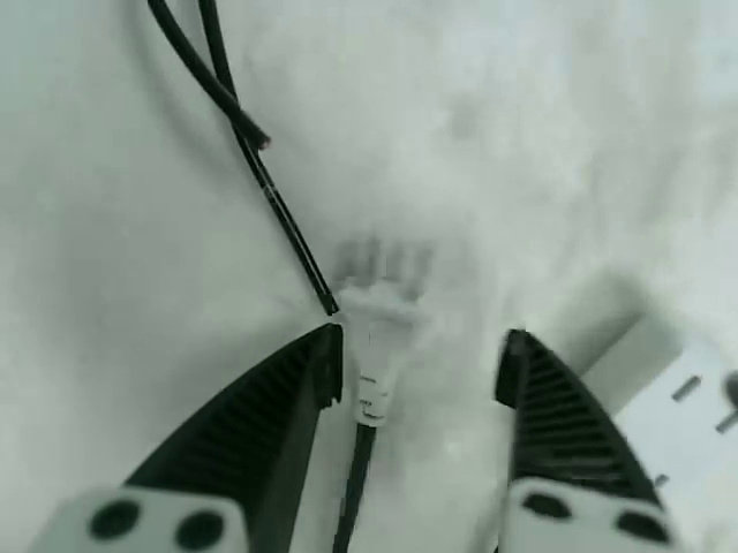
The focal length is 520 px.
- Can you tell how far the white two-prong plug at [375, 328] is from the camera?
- I'd estimate 15.9 centimetres.
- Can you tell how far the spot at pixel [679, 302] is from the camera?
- I'd estimate 14.5 centimetres.
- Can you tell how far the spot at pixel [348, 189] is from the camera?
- I'd estimate 15.4 centimetres.
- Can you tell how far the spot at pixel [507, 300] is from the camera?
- I'd estimate 15.3 centimetres.
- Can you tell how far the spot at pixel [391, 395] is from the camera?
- I'd estimate 16.4 centimetres.
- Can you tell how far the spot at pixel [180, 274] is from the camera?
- I'd estimate 17.0 centimetres.
